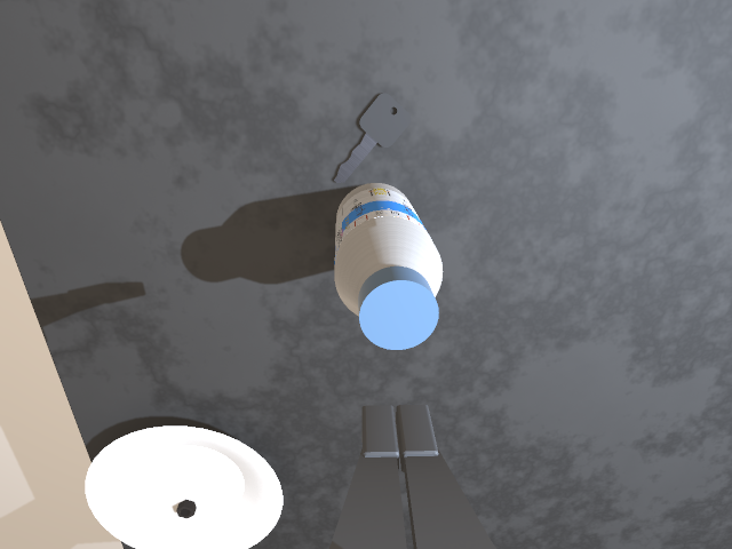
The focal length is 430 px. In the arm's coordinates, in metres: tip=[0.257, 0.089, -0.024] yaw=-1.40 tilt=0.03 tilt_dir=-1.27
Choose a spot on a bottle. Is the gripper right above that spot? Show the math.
Bottle: at (387, 267)
Going straight down, the gripper lands at: (381, 336)
Error right in the picture: about 0.003 m
Error up in the picture: about 0.022 m
Picture right, in the arm's axes = (cos(yaw), sin(yaw)) = (cos(-1.40), sin(-1.40)) = (0.170, -0.985)
Picture up, in the arm's axes = (-sin(yaw), cos(yaw)) = (0.985, 0.170)
Move = error right * picture right + error up * picture up = 0.003 * (0.170, -0.985) + 0.022 * (0.985, 0.170) = (0.022, 0.001) m
New position = tip + move = (0.257, 0.089) + (0.022, 0.001) = (0.279, 0.090) m
Length of the move = sqrt(0.022^2 + 0.001^2) = 0.022 m
Lined up (within 0.02 m)? 0.022 >= 0.02, so no
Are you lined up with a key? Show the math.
Key: at (376, 132)
Going straight down, the gripper lands at: (381, 336)
Error right in the picture: about 0.007 m
Error up in the picture: about 0.063 m
Picture right, in the arm's axes = (cos(yaw), sin(yaw)) = (cos(-1.40), sin(-1.40)) = (0.170, -0.985)
Picture up, in the arm's axes = (-sin(yaw), cos(yaw)) = (0.985, 0.170)
Move = error right * picture right + error up * picture up = 0.007 * (0.170, -0.985) + 0.063 * (0.985, 0.170) = (0.063, 0.004) m
New position = tip + move = (0.257, 0.089) + (0.063, 0.004) = (0.320, 0.093) m
Length of the move = sqrt(0.063^2 + 0.004^2) = 0.063 m
Lined up (within 0.02 m)? 0.063 >= 0.02, so no
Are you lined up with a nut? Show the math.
Nut: at (187, 509)
Going straight down, the gripper lands at: (381, 336)
Error right in the picture: about -0.151 m
Error up in the picture: about -0.235 m
Picture right, in the arm's axes = (cos(yaw), sin(yaw)) = (cos(-1.40), sin(-1.40)) = (0.170, -0.985)
Picture up, in the arm's axes = (-sin(yaw), cos(yaw)) = (0.985, 0.170)
Move = error right * picture right + error up * picture up = -0.151 * (0.170, -0.985) + (-0.235) * (0.985, 0.170) = (-0.257, 0.109) m
New position = tip + move = (0.257, 0.089) + (-0.257, 0.109) = (0.000, 0.198) m
Length of the move = sqrt((-0.257)^2 + 0.109^2) = 0.279 m
Lined up (within 0.02 m)? 0.279 >= 0.02, so no
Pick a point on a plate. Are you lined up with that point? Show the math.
Plate: at (178, 472)
Going straight down, the gripper lands at: (381, 336)
Error right in the picture: about -0.150 m
Error up in the picture: about -0.193 m
Picture right, in the arm's axes = (cos(yaw), sin(yaw)) = (cos(-1.40), sin(-1.40)) = (0.170, -0.985)
Picture up, in the arm's axes = (-sin(yaw), cos(yaw)) = (0.985, 0.170)
Move = error right * picture right + error up * picture up = -0.150 * (0.170, -0.985) + (-0.193) * (0.985, 0.170) = (-0.216, 0.115) m
New position = tip + move = (0.257, 0.089) + (-0.216, 0.115) = (0.041, 0.204) m
Length of the move = sqrt((-0.216)^2 + 0.115^2) = 0.245 m
Lined up (within 0.02 m)? 0.245 >= 0.02, so no
